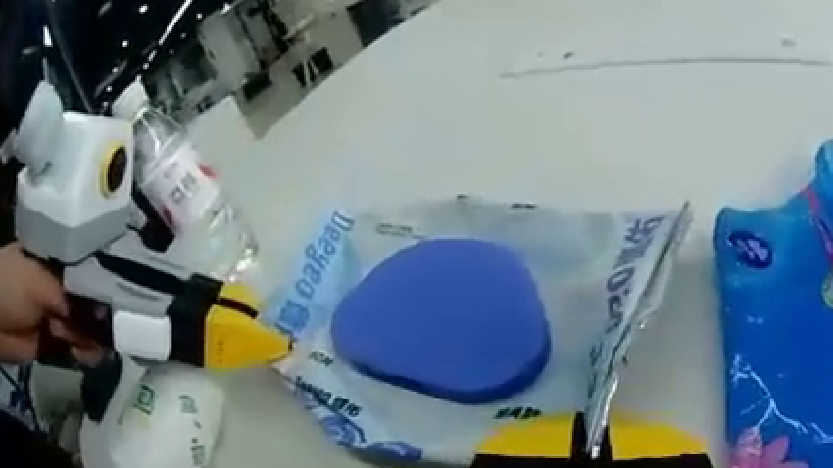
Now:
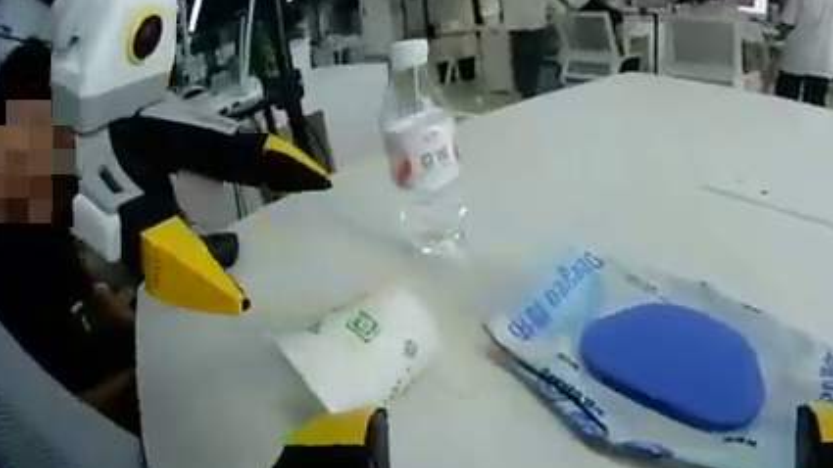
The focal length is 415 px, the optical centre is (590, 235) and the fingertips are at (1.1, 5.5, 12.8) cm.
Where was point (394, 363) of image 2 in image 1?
[181, 424]
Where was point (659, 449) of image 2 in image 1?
[405, 449]
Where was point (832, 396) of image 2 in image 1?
[620, 297]
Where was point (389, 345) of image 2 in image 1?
[168, 409]
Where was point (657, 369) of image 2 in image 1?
[410, 337]
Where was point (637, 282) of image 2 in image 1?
[390, 230]
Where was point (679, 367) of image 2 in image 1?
[429, 324]
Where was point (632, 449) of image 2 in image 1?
[382, 452]
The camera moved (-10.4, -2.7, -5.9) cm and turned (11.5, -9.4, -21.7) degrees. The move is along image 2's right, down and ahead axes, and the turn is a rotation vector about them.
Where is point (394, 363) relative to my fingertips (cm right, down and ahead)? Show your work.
Match in image 1: (181, 424)
Lens distortion: too large to triangulate
Depth by eye ≈ 18.9 cm
Right of the camera ≈ -10.0 cm
Down from the camera ≈ 6.6 cm
From the fingertips = (right, down, depth) - fingertips = (-10.0, 6.6, 18.9) - (1.1, 5.5, 12.8) = (-11.1, 1.1, 6.1) cm
Is that point where the fingertips would close? no
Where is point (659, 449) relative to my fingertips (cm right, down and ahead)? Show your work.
Match in image 1: (405, 449)
Lens distortion: too large to triangulate
Depth by eye ≈ 17.6 cm
Right of the camera ≈ 3.3 cm
Down from the camera ≈ 10.2 cm
From the fingertips = (right, down, depth) - fingertips = (3.3, 10.2, 17.6) - (1.1, 5.5, 12.8) = (2.2, 4.7, 4.8) cm
Is that point where the fingertips would close? no
